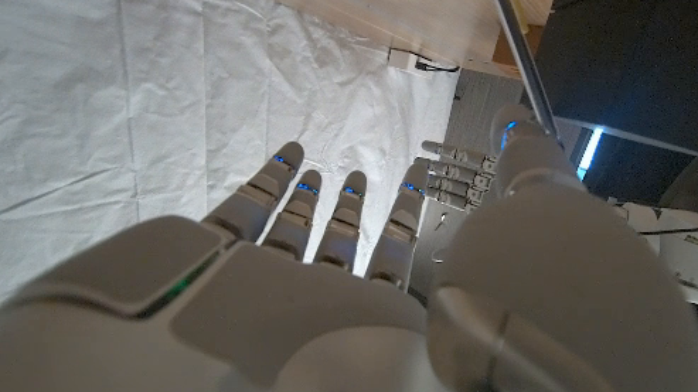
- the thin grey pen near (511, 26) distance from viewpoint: 157mm.
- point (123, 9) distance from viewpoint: 468mm.
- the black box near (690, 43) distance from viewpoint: 117mm.
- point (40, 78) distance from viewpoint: 438mm.
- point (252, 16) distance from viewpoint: 587mm.
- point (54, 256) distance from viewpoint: 525mm.
